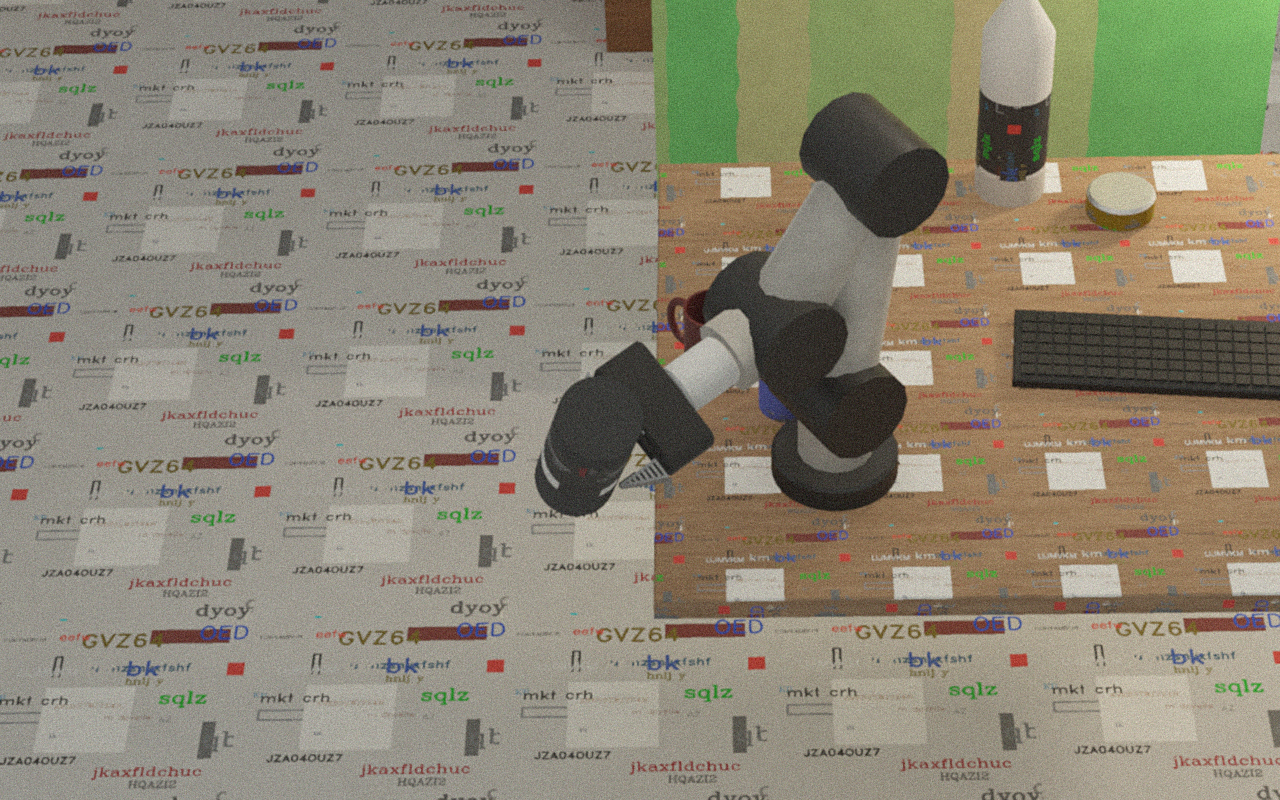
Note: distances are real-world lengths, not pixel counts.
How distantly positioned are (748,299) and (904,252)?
21.68 inches

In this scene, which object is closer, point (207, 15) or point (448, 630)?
point (448, 630)

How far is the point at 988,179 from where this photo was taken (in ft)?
12.591

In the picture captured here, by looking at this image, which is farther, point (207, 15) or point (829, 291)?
point (207, 15)

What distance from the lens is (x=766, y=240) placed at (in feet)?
12.519

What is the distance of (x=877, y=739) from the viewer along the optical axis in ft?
13.310

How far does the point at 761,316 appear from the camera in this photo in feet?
10.720

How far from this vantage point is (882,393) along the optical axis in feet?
11.051

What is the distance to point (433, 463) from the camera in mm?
4486

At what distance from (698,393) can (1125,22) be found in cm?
115.0

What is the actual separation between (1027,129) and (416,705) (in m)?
1.126

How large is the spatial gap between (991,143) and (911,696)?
0.780 m

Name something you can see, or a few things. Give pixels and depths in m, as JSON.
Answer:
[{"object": "bottle", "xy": [588, 445], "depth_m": 3.098}]

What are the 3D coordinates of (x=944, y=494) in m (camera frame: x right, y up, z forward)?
(0.342, -0.106, 3.463)

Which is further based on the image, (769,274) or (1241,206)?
(1241,206)

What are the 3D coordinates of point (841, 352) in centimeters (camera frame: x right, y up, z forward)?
(21.7, 5.1, 332.0)

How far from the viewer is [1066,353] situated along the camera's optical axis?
3613 millimetres

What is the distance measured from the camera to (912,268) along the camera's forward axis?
148.28 inches
